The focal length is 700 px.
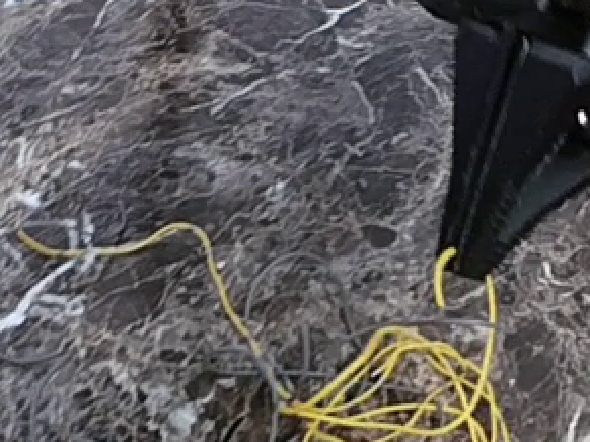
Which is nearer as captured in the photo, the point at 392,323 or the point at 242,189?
the point at 392,323

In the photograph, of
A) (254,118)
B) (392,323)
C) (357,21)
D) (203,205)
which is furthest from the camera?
(357,21)

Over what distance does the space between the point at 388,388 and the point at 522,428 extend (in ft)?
0.192

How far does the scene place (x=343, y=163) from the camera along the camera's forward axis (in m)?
0.367

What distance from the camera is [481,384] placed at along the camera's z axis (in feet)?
0.912

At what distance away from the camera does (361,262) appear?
0.318m

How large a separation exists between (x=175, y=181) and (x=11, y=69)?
14.1 centimetres

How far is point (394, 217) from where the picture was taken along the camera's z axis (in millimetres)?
343

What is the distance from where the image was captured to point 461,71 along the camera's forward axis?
0.201 meters

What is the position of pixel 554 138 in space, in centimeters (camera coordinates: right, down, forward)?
(7.6, -2.5, 19.5)

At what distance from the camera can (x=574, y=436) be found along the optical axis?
0.266m

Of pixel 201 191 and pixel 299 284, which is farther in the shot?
pixel 201 191

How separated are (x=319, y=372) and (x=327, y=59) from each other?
230mm

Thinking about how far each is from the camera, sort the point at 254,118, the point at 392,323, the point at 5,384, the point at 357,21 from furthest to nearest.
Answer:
the point at 357,21 > the point at 254,118 > the point at 392,323 > the point at 5,384

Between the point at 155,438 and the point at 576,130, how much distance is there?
0.599 feet

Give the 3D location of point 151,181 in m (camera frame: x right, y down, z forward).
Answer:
(-0.070, -0.020, 0.337)

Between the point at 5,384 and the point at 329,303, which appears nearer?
the point at 5,384

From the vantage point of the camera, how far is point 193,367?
0.875ft

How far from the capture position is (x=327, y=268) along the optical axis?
31.2 centimetres

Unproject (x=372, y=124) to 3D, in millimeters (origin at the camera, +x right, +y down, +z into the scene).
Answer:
(43, -55, 394)

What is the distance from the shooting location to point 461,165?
20.5 cm

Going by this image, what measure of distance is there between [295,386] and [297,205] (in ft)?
0.333

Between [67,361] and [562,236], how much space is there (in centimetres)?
25.5
